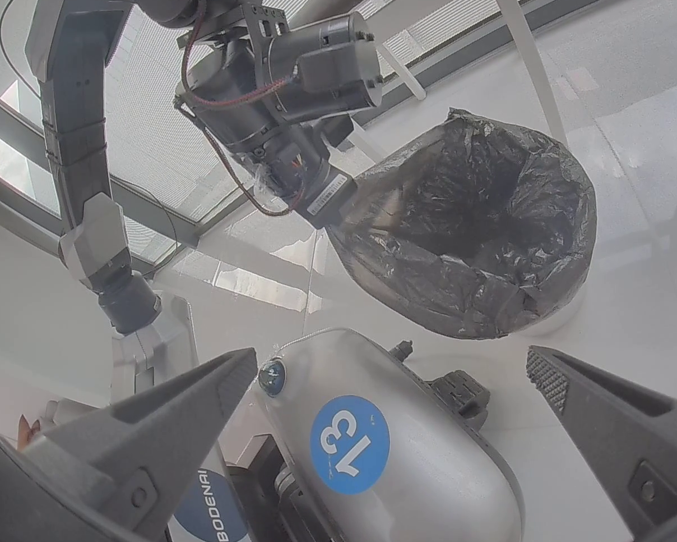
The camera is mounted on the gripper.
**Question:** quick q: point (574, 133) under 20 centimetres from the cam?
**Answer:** no

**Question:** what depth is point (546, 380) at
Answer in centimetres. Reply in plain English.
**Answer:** The estimated depth of point (546, 380) from the camera is 7.6 centimetres.

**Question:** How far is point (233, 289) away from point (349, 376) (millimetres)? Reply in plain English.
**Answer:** Straight-line distance, point (233, 289) to point (349, 376): 1016 millimetres.

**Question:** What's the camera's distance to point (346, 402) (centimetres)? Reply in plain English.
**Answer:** The distance from the camera to point (346, 402) is 28.3 centimetres.

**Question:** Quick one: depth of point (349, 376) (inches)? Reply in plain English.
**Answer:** From the viewpoint of this photo, point (349, 376) is 11.8 inches away.

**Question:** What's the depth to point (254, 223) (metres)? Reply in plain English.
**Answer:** Along the camera's viewing axis, point (254, 223) is 1.302 metres out.

